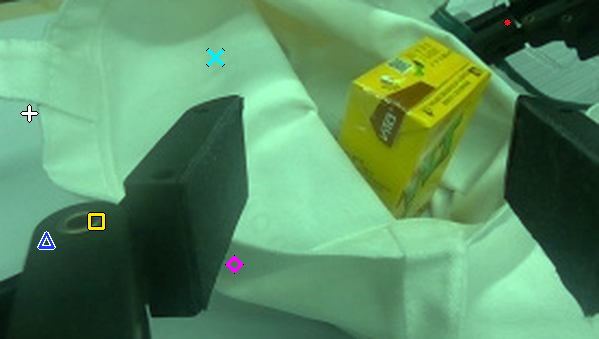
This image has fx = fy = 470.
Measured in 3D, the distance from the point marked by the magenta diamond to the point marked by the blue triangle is 117 millimetres.
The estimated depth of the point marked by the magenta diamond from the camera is 186 millimetres.
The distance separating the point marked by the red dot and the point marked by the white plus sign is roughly 308 millimetres.
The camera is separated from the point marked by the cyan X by 245 millimetres.
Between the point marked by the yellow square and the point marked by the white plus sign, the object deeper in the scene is the point marked by the white plus sign.
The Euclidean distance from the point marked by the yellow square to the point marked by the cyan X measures 182 millimetres.
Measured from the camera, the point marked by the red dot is 269 millimetres away.
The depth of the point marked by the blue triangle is 72 millimetres.
